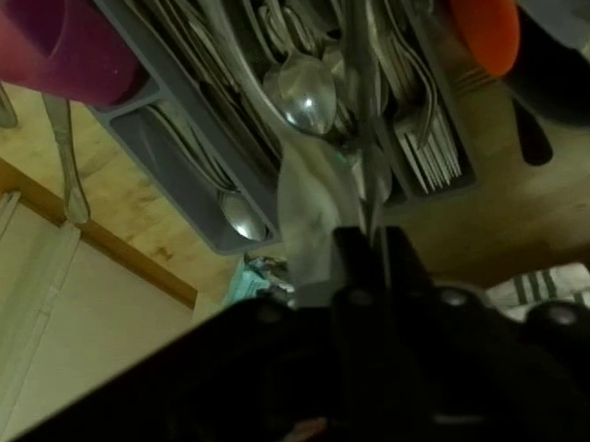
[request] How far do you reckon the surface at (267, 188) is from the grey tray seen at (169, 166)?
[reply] 0.089 m
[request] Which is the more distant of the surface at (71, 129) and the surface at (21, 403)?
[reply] the surface at (21, 403)
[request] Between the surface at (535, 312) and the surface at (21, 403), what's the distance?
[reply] 1.851 m
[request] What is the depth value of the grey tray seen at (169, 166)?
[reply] 0.569 m
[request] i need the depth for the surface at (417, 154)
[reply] 0.536 m
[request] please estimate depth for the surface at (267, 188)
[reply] 0.580 m
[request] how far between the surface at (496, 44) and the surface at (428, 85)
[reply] 0.184 m
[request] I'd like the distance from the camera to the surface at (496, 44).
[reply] 0.295 m
